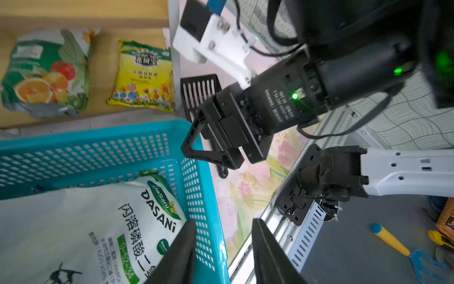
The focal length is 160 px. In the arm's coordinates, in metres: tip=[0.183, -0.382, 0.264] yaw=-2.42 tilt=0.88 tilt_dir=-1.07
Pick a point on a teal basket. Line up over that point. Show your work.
Teal basket: at (90, 158)
Where the gripper would land: (194, 213)
Offset right in the picture ≈ -0.173 m
Offset up in the picture ≈ 0.080 m
Picture right, in the arm's axes = (cos(yaw), sin(yaw)) = (cos(-2.42), sin(-2.42)) = (-0.751, -0.661)
Picture up, in the arm's axes = (-sin(yaw), cos(yaw)) = (0.661, -0.751)
Move = offset right × picture right + offset up × picture up = -0.173 × (-0.751, -0.661) + 0.080 × (0.661, -0.751) = (0.183, 0.054) m
New position = tip + move = (0.183, -0.382) + (0.183, 0.054) = (0.366, -0.328) m
Length of the move = √(0.183² + 0.054²) = 0.191 m
Lined up already (within 0.02 m)? 0.191 ≥ 0.02, so no
